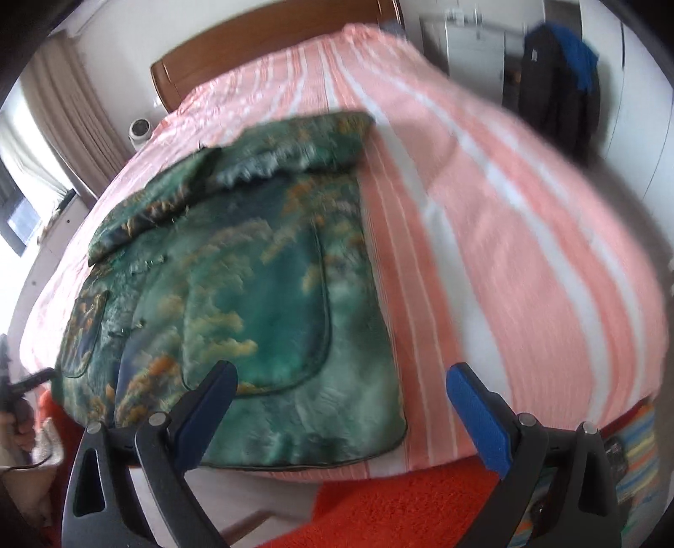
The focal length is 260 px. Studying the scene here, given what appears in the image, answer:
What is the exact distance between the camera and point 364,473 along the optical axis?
137 mm

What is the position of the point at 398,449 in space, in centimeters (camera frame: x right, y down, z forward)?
(3.8, 10.4, 14.1)

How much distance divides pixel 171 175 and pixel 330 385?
461 mm

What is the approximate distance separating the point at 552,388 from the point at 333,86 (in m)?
0.937

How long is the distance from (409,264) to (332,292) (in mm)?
78

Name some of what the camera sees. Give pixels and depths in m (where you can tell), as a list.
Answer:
- dark hanging coat [556,84]
- jacket [253,295]: 0.198 m
- white cabinet [476,47]
- wooden headboard [270,47]
- orange rug [379,506]: 0.132 m

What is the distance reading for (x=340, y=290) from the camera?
0.588 ft

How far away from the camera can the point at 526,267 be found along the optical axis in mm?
181

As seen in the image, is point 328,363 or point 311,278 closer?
point 328,363

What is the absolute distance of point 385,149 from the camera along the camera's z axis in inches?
13.06

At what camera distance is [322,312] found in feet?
0.572

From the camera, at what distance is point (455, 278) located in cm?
19.9

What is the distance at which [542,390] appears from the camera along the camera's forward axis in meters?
0.126

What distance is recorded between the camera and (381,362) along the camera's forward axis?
0.147 metres

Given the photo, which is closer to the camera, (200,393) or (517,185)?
(200,393)

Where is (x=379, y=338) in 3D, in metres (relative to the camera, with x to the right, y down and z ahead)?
(0.024, 0.031, 0.159)

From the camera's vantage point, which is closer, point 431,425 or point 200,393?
point 200,393

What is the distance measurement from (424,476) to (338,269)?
0.525ft
